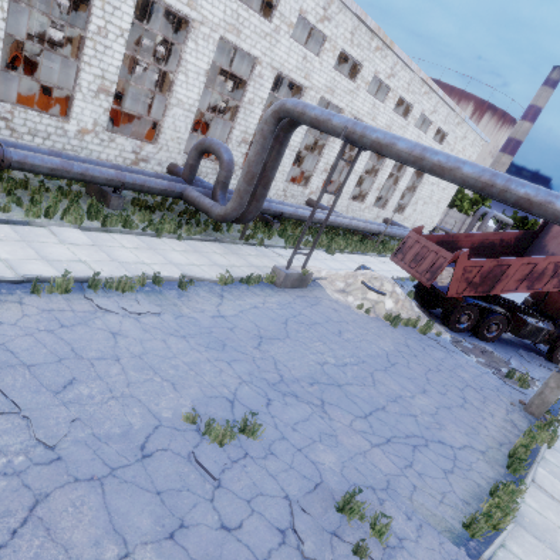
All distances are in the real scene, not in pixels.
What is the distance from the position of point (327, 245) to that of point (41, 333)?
1904 centimetres

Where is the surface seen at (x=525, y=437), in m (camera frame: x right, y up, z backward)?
(5.82, -3.89, -11.57)

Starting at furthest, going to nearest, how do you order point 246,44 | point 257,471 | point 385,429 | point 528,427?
point 246,44 → point 528,427 → point 385,429 → point 257,471

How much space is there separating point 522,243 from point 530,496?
1518cm

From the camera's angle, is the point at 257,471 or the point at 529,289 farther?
the point at 529,289

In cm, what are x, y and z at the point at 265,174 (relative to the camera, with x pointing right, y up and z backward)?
(-68, 365, -1710)

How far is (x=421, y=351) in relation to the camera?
15.5 m

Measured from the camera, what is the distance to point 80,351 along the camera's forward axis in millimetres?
7286

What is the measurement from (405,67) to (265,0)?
10.7 meters

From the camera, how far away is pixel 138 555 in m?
4.37

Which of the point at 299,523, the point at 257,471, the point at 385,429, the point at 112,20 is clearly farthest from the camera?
the point at 112,20

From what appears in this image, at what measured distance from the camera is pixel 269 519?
5.71m

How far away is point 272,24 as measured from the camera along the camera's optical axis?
23.7 meters

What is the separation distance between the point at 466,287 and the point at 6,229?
52.3 feet

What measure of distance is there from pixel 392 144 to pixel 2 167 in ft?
35.3

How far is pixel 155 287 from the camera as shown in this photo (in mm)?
11153

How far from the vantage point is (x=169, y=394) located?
23.9 ft

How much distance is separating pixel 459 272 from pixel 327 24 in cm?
1606

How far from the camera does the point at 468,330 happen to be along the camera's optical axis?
70.0 feet

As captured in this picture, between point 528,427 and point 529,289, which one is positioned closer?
point 528,427

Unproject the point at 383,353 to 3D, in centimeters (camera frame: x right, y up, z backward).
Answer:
(293, -226, -1382)

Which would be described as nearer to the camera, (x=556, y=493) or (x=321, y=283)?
(x=556, y=493)

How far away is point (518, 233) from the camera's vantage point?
22.2 meters
